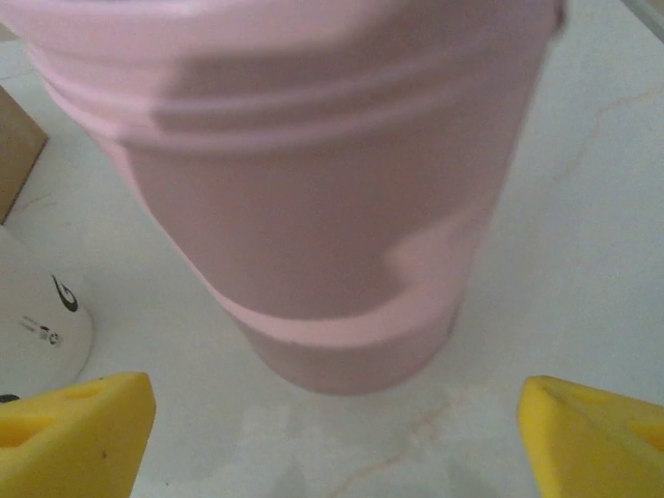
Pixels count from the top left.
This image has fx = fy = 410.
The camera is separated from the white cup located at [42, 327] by 16cm.
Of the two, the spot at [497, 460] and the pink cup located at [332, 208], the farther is the spot at [497, 460].
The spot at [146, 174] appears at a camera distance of 7cm.
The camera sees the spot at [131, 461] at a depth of 9cm.
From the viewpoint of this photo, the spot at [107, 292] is 21cm away.
